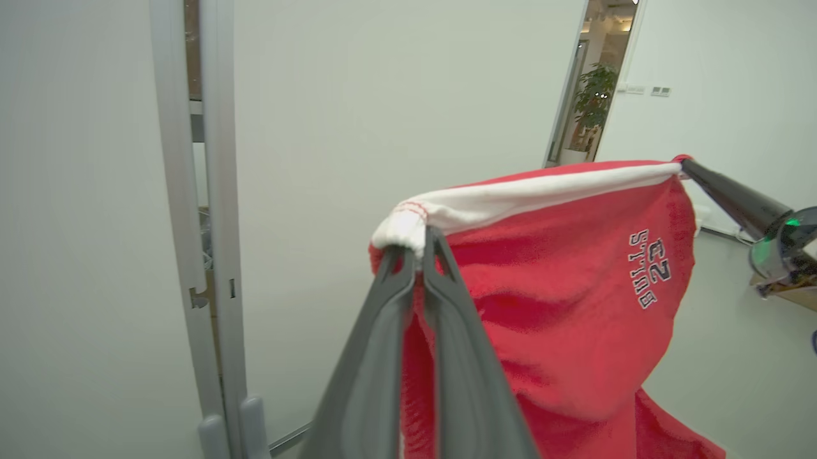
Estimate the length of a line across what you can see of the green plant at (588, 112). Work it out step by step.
Physical span ≈ 107.5 cm
Opposite edges: (578, 149), (602, 63)
Apparent span = √((602 − 578)² + (149 − 63)²) = 89 px
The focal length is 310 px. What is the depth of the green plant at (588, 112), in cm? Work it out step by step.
Depth = focal length × physical span ÷ apparent span = 310 × 107.5 ÷ 89 = 374.4 cm
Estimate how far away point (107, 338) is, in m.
0.395
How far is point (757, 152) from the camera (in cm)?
262.1
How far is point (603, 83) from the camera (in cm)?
381.4
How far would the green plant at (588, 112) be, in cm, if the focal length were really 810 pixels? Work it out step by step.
Depth = focal length × physical span ÷ apparent span = 810 × 107.5 ÷ 89 = 978.4 cm
